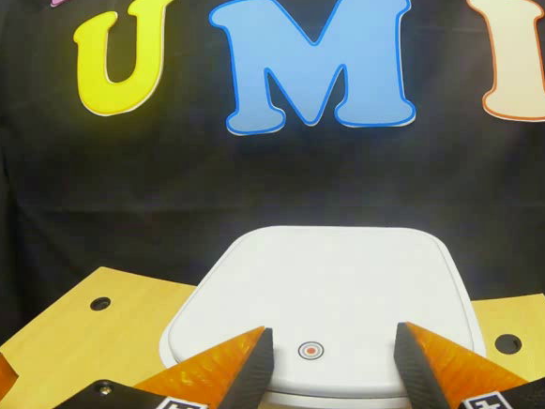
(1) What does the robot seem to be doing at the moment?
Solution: The gripper seems to be reaching toward the white object in front of it, with nothing visibly held yet.
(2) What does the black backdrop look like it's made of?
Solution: Fabric, by the look of it
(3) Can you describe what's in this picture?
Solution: A gripper with orange and dark fingers faces a white, rounded object on a yellowish surface with holes, in front of a black backdrop with large colourful letters.
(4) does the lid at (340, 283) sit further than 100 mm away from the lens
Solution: yes
